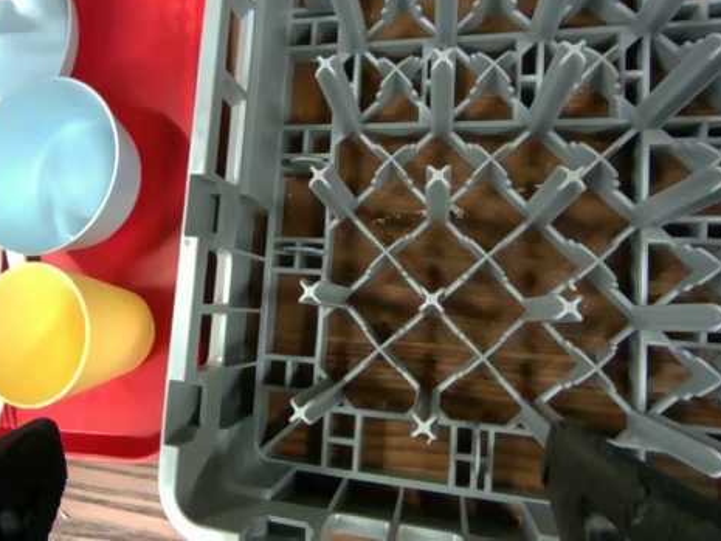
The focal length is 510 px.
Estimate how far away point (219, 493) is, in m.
0.246
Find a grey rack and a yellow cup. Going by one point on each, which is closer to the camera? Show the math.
Grey rack: pixel (434, 185), depth ≈ 22.1 cm
Yellow cup: pixel (45, 338), depth ≈ 31.1 cm
Depths: 22.1 < 31.1
Closer: grey rack
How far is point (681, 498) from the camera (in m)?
0.064
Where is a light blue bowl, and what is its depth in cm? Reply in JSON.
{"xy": [45, 166], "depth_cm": 37.7}
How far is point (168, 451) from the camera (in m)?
0.223
